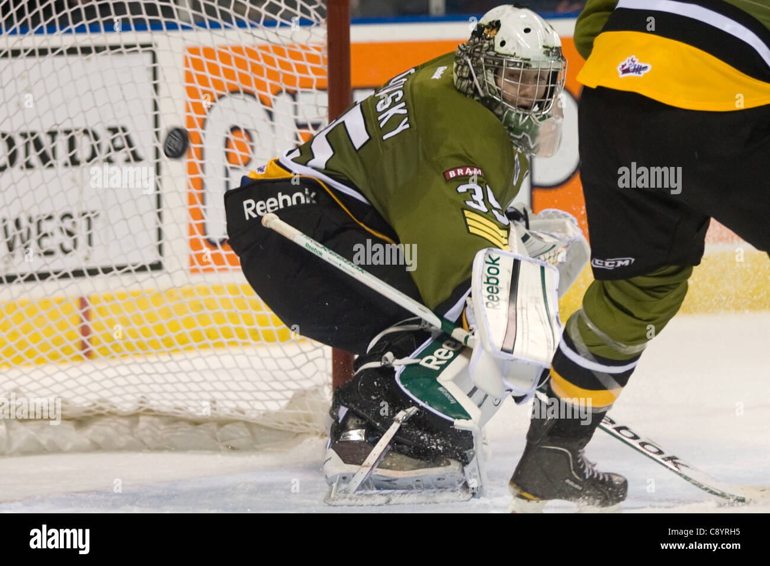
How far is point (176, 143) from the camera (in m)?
5.668
